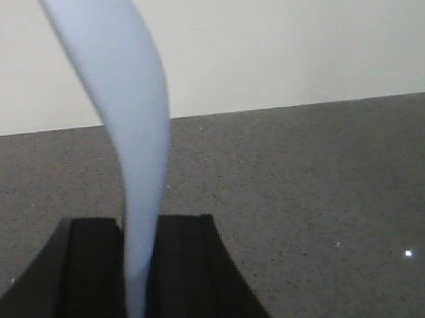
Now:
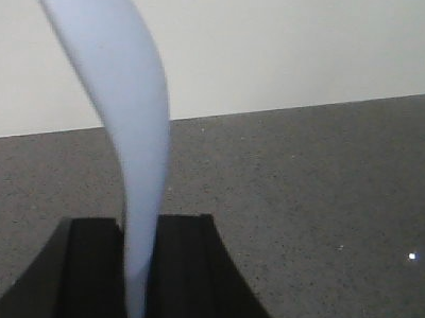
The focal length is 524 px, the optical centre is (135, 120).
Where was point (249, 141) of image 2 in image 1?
[247, 139]
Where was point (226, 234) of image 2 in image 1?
[224, 232]
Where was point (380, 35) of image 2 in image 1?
[378, 34]
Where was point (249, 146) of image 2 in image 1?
[247, 145]
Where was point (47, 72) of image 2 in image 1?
[46, 71]
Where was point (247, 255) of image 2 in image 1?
[244, 253]
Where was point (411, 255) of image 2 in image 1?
[407, 253]
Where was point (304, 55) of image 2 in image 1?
[302, 54]
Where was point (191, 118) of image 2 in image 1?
[190, 116]
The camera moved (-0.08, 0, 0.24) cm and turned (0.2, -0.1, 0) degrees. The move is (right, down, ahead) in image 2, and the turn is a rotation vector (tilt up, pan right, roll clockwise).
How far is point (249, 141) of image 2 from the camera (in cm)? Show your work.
Same point in image 1: (247, 139)
Lens distortion: small
With the camera's turn undone = (247, 139) rotated by (-0.2, 0.1, 0) degrees = (248, 141)
Shift in x = 248 - 249 = -1 px, too small to triangulate
Depth ~ 64.5 cm
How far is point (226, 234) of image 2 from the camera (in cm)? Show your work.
Same point in image 1: (224, 232)
Lens distortion: small
With the camera's turn undone = (224, 232) rotated by (-0.2, 0.1, 0) degrees = (225, 234)
Shift in x = 225 - 226 = -1 px, too small to triangulate
Depth ~ 50.0 cm
